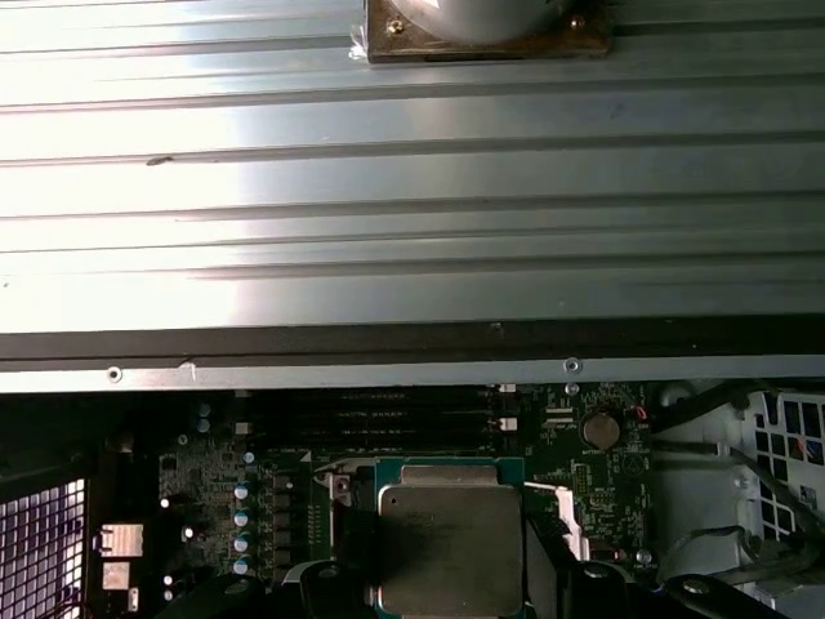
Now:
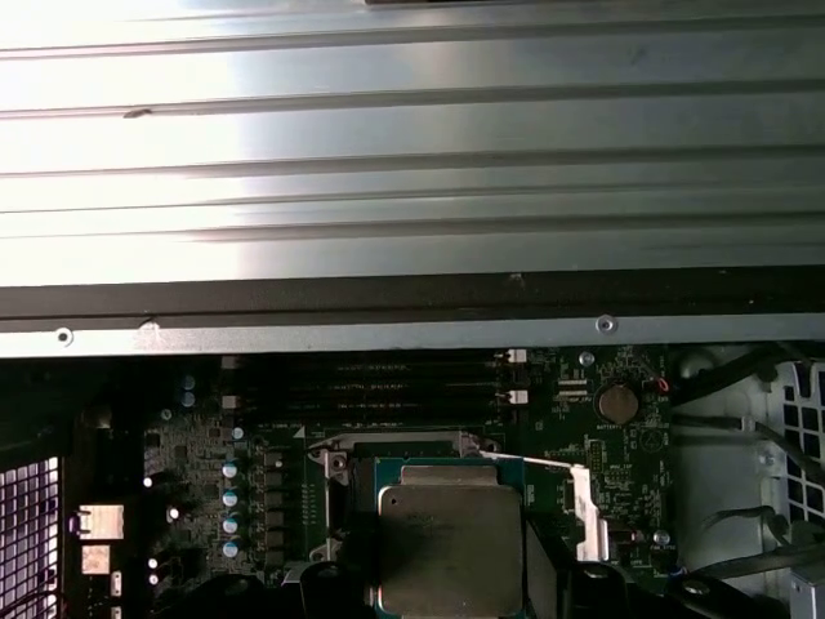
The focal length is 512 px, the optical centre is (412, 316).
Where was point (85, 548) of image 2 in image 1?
[106, 565]
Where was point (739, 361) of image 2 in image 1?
[714, 391]
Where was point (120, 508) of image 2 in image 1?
[140, 527]
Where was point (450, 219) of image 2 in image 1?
[446, 259]
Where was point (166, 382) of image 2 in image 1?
[183, 409]
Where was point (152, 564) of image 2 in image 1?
[167, 581]
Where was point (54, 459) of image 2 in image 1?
[81, 481]
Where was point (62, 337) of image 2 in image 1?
[113, 374]
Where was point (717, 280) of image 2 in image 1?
[665, 328]
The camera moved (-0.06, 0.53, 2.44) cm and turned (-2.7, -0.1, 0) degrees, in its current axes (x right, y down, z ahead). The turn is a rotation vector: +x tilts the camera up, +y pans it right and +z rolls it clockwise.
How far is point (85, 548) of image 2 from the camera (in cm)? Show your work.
Same point in image 1: (106, 565)
Lens distortion: small
With the camera's turn undone = (106, 565) rotated by (2.7, 0.1, 0) degrees = (114, 536)
Shift in x = 114 − 85 = 29 px
Pixels from centre = 114 − 412 = -298 px
Depth = (focal length × move right − pixels from centre × move ahead) ÷ shift = (512 × (-0.06) − (-298) × 2.44) ÷ 29 = (-30.72 − (-727.12)) ÷ 29 = 696.4 ÷ 29 = 24.0 cm
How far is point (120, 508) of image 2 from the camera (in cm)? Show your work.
Same point in image 1: (140, 527)
Lens distortion: small
With the camera's turn undone = (140, 527) rotated by (2.7, 0.1, 0) degrees = (146, 499)
Shift in x = 146 − 120 = 26 px
Pixels from centre = 146 − 412 = -266 px
Depth = (focal length × move right − pixels from centre × move ahead) ÷ shift = (512 × (-0.06) − (-266) × 2.44) ÷ 26 = (-30.72 − (-649.04)) ÷ 26 = 618.32 ÷ 26 = 23.8 cm
